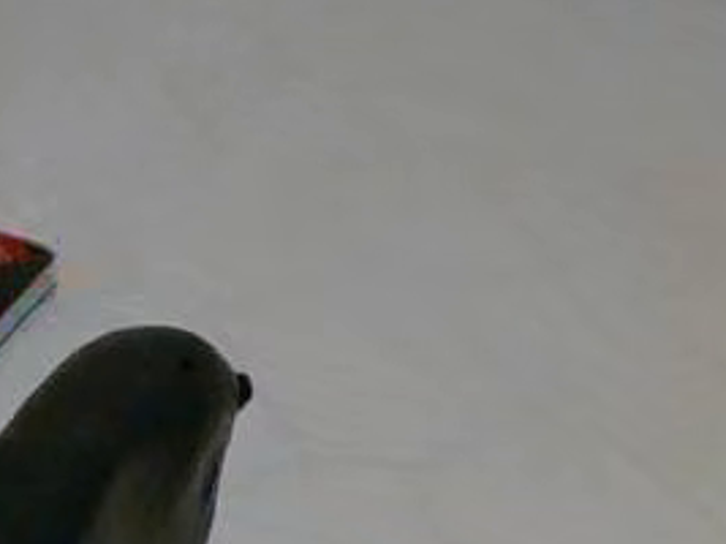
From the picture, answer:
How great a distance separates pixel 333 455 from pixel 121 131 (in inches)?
9.66

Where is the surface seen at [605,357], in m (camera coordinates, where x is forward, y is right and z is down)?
(0.510, 0.113, 0.041)

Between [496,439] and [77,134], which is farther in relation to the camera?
[77,134]

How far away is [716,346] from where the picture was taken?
53.8cm

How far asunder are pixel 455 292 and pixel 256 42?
0.883 feet

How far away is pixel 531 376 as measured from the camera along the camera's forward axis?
0.487m

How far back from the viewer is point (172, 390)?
0.299 feet

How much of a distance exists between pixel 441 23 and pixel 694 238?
0.932ft

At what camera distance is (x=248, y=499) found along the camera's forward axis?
39.6 centimetres

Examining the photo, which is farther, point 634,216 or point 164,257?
point 634,216

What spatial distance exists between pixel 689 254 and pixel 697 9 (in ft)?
1.477

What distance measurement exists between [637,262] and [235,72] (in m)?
0.265

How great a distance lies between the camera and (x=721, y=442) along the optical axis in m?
0.475

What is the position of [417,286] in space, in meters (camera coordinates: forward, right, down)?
(0.528, 0.026, 0.008)

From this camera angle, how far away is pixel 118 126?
59.3 centimetres

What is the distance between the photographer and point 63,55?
2.122 ft

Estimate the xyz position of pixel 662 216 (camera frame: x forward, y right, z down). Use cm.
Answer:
(64.0, 17.7, -3.2)

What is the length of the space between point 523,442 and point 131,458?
38.2cm

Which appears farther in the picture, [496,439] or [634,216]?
[634,216]

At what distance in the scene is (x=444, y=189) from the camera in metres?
0.613

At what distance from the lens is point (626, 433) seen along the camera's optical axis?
1.533 ft
